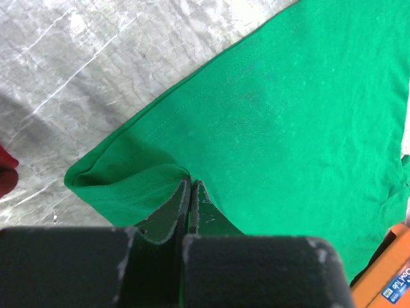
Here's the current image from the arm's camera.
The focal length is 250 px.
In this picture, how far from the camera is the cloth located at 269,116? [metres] 0.229 metres
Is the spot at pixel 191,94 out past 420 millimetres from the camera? no
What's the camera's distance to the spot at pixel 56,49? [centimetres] 13.0 centimetres
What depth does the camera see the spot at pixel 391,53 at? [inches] 11.2 inches
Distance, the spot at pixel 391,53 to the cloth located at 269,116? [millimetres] 184 millimetres
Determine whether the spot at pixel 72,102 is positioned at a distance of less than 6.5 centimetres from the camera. no
